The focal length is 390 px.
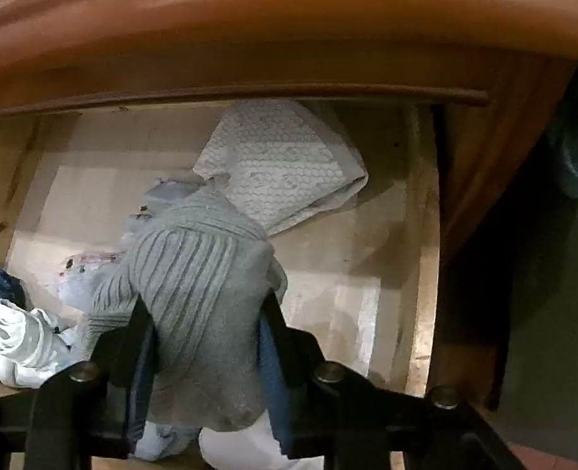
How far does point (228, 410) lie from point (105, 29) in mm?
114

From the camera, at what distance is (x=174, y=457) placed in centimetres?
21.0

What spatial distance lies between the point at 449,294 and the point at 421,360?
0.34m

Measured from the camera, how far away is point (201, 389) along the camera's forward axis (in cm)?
10.7

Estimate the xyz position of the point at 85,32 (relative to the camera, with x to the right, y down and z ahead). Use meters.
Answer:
(-0.049, -0.050, 0.077)

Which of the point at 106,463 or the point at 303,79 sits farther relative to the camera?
the point at 106,463

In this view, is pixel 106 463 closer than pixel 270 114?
Yes

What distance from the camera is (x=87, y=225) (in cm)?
30.3

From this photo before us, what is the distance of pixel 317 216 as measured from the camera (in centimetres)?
27.6

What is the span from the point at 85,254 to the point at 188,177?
0.345 ft

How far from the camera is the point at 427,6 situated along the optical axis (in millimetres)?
64

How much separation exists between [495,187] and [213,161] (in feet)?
0.63

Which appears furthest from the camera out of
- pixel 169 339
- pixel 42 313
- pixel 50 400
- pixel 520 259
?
pixel 520 259

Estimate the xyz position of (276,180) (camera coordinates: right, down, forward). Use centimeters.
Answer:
(-0.7, -3.3, 23.9)

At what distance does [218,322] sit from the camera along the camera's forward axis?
0.10m

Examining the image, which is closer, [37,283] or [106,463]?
[106,463]

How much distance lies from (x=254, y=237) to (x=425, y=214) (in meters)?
0.11

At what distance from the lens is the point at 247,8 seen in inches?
2.74

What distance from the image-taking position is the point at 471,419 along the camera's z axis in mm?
71

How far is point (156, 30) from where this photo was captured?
0.247ft

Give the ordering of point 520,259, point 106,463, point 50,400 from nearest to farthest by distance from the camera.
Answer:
point 50,400 < point 106,463 < point 520,259

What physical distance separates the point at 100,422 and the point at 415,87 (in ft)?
0.47

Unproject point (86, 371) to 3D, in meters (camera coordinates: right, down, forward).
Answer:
(-0.042, 0.031, 0.072)
